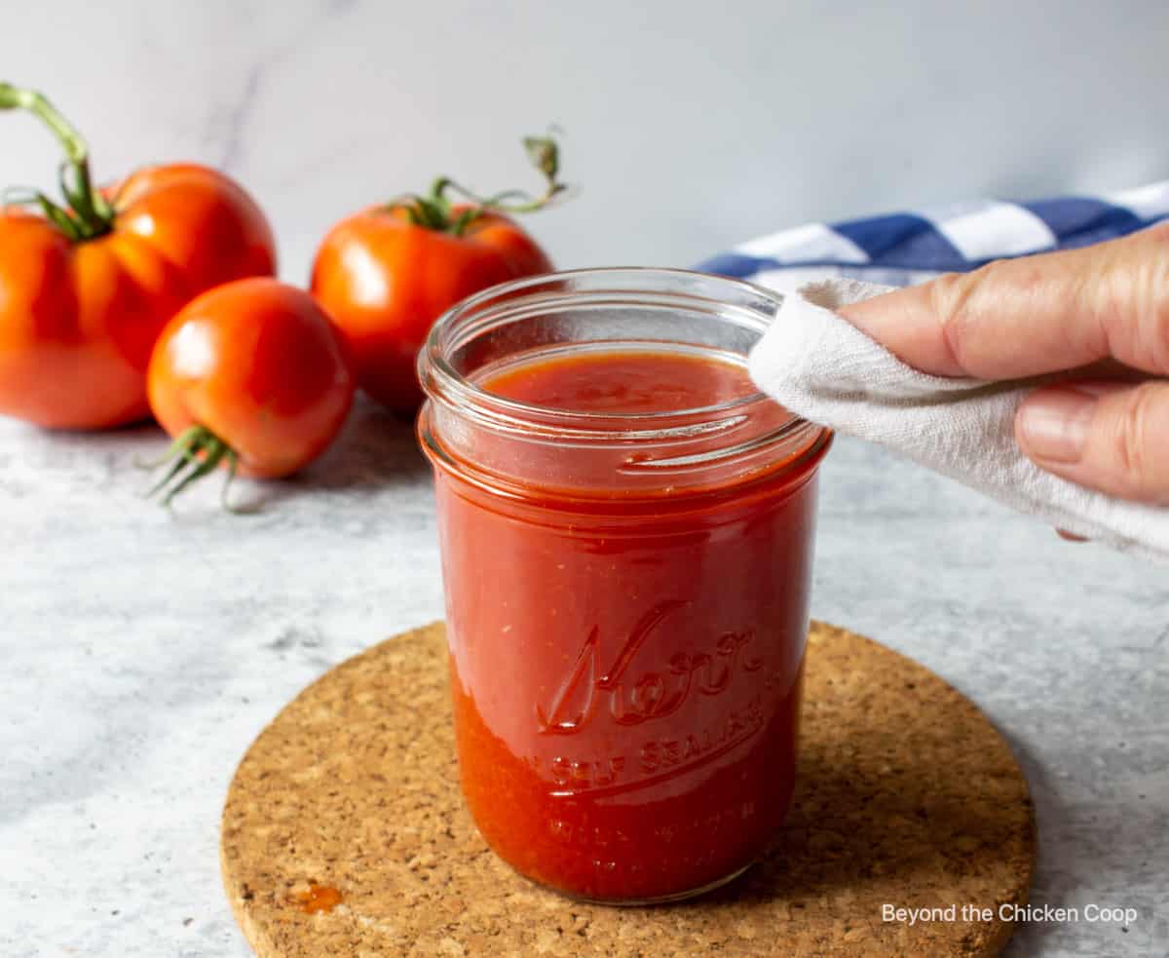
Taking its longest dimension, the mason jar rim measures about 6.1 centimetres.
Taking its longest dimension, the tomato with green stem seen at x=423, y=268 measures about 8.3 centimetres.
